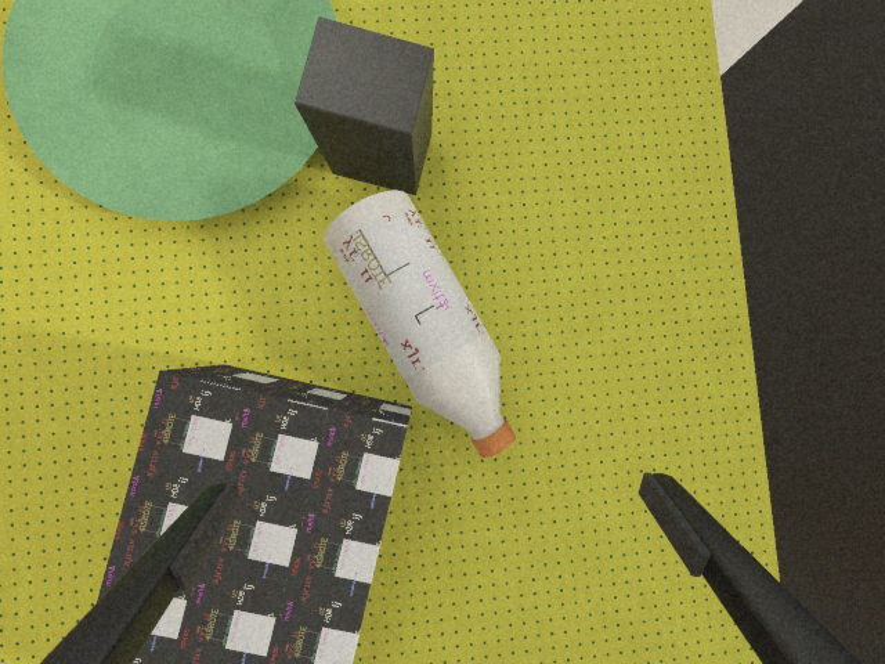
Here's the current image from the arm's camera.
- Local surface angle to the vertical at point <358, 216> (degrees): 82
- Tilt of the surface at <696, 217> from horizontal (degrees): 0
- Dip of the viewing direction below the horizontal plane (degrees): 87
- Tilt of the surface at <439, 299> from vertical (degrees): 67
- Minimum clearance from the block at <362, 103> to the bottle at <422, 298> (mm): 18
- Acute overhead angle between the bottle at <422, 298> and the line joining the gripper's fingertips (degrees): 61
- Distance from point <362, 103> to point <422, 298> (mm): 120
